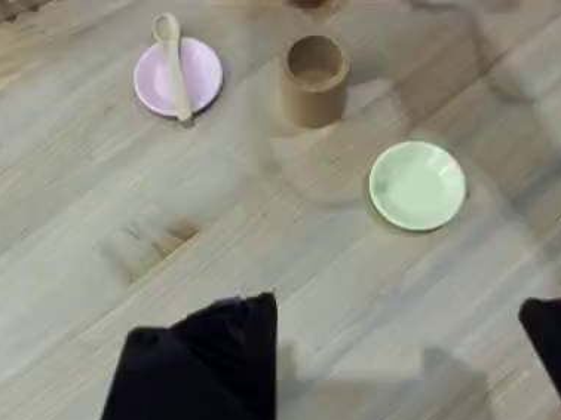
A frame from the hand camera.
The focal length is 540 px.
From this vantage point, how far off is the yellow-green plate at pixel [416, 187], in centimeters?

~45.7 centimeters

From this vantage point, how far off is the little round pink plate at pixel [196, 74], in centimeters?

~48.8 centimeters

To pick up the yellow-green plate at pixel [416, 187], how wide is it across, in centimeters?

~8.2 centimeters

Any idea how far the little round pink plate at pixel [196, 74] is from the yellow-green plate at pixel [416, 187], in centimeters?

~22.1 centimeters

